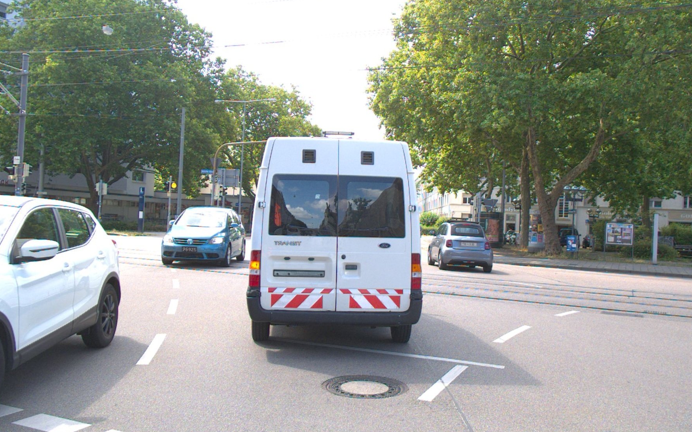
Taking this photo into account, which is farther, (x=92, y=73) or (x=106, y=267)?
(x=92, y=73)

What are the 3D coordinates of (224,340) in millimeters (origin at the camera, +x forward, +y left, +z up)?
(7444, 1432, -1403)

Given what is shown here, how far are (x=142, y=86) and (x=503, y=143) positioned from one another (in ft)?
89.3

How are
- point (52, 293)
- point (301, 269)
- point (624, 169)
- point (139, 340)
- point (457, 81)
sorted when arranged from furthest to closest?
point (624, 169), point (457, 81), point (139, 340), point (301, 269), point (52, 293)

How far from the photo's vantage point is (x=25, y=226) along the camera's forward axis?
607cm

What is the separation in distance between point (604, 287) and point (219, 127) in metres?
46.3

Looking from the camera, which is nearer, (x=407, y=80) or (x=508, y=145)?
(x=407, y=80)

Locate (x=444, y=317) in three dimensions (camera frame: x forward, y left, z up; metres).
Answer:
(9.62, -1.50, -1.48)

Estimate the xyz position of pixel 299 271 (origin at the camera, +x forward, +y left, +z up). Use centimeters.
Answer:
(678, 50, -57)

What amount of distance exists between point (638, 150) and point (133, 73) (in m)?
36.6

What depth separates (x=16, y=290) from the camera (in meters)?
4.76

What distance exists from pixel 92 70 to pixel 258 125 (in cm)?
2838

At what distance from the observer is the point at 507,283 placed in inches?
607

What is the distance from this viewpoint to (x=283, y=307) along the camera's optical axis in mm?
6694

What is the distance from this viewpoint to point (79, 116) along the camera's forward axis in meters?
47.1

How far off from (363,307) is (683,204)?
82232mm

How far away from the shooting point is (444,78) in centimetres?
3345

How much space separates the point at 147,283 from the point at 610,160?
120 ft

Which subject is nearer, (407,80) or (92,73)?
(407,80)

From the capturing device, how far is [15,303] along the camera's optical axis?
4712 mm

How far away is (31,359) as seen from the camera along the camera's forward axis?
5.02 m

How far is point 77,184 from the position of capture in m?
70.3

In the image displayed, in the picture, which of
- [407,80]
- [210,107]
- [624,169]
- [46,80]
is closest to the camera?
[407,80]
